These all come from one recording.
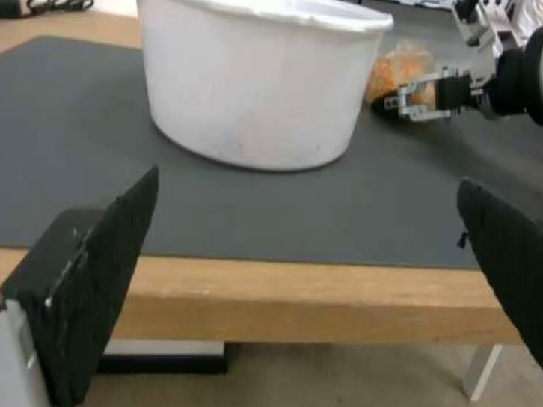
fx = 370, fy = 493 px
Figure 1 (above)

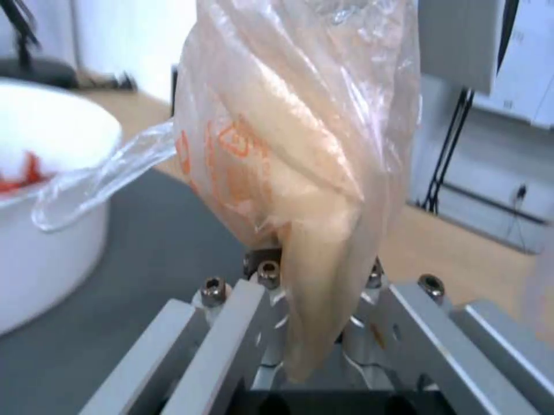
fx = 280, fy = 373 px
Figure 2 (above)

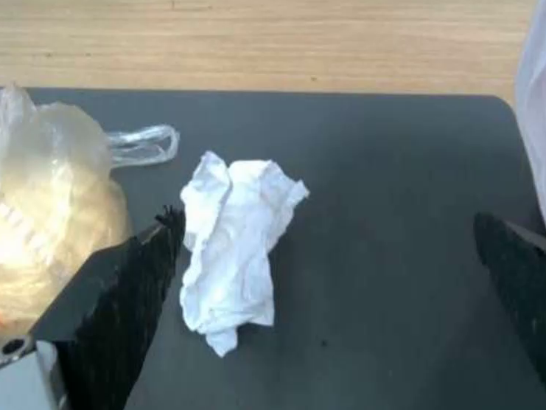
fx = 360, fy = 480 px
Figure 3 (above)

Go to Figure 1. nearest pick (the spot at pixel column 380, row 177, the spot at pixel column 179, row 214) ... spot at pixel column 179, row 214
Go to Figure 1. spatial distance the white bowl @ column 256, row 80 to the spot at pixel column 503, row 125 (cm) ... 43.7
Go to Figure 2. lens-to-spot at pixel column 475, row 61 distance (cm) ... 123.9
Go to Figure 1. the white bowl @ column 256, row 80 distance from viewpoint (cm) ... 25.2
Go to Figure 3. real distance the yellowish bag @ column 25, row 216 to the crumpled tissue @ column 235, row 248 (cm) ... 9.0
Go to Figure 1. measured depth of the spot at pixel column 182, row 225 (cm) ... 22.8
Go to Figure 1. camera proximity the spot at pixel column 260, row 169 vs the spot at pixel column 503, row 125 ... spot at pixel column 260, row 169
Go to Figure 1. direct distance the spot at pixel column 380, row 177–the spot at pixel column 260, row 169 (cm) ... 11.0
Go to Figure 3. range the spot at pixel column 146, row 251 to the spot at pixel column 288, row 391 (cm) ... 10.0
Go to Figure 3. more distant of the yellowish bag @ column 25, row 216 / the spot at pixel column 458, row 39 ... spot at pixel column 458, row 39
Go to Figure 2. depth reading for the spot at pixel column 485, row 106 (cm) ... 209.5
